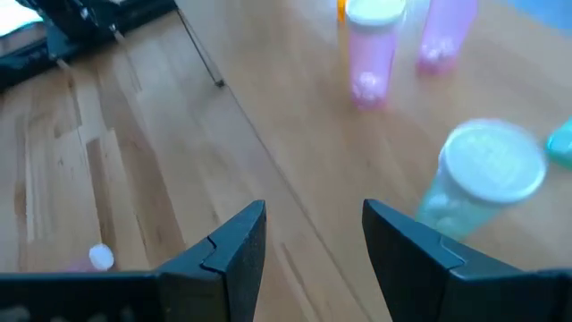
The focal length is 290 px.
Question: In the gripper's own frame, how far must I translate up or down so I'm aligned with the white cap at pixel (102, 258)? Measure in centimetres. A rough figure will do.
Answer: You'd move 15 cm down.

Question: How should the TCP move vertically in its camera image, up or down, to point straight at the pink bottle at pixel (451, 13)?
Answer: Looks like up.

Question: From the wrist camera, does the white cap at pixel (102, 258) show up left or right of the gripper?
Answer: For the white cap at pixel (102, 258), it's left.

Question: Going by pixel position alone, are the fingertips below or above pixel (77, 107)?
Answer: The fingertips appear below pixel (77, 107) in the 2D image.

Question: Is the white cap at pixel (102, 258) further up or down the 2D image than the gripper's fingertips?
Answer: In the 2D image, the white cap at pixel (102, 258) appears further down.

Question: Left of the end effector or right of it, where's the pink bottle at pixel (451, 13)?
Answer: For the pink bottle at pixel (451, 13), it's right.

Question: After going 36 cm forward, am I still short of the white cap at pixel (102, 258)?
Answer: No.

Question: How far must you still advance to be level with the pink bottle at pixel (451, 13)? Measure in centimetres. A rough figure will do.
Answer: Around 7 cm forward.

